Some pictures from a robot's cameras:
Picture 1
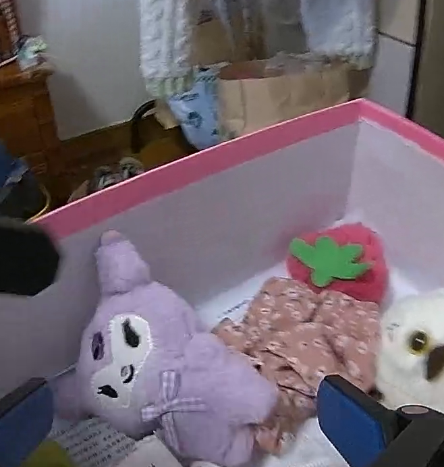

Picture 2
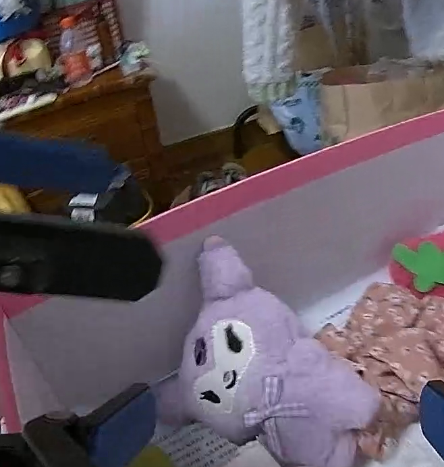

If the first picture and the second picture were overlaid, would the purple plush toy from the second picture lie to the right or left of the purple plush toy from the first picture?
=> Right.
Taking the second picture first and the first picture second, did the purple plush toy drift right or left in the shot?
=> Left.
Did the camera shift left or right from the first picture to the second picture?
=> Left.
